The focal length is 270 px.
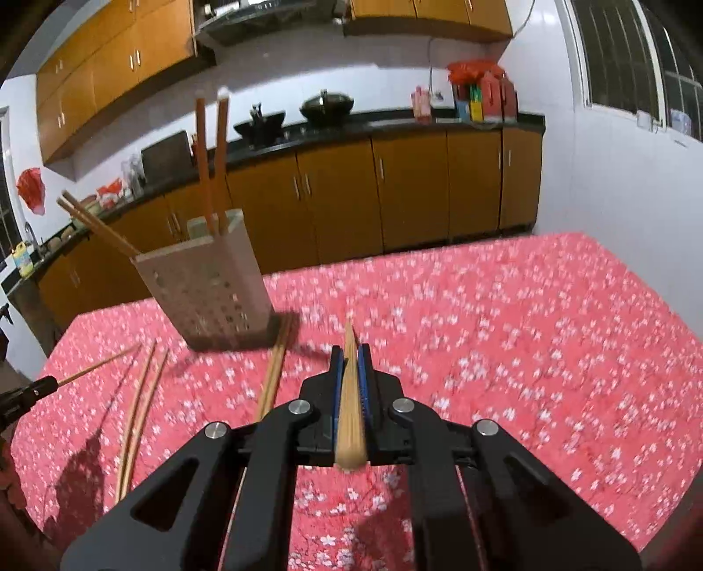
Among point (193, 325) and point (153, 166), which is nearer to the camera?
point (193, 325)

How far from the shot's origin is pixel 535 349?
23.0 cm

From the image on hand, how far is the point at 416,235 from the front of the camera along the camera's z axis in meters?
1.53

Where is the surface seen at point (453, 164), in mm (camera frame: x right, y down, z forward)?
(559, -657, 1303)

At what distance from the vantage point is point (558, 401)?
0.17m

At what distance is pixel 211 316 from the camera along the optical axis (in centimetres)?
26.7

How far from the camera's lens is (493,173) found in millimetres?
1348

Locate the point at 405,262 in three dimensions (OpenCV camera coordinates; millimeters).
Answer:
(82, -34, 400)

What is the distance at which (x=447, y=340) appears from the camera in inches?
10.52

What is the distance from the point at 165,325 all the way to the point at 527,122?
2.10 m

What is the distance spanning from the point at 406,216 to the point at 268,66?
4.471 feet

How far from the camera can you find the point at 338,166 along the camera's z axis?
124.5 cm

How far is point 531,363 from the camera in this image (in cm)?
21.7

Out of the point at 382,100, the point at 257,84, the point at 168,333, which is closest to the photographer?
the point at 168,333

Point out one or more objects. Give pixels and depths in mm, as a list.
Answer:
- perforated beige utensil holder (206, 289): 245 mm

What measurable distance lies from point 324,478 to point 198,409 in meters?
0.15

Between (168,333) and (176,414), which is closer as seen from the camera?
(176,414)

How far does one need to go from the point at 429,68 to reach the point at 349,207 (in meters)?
1.26
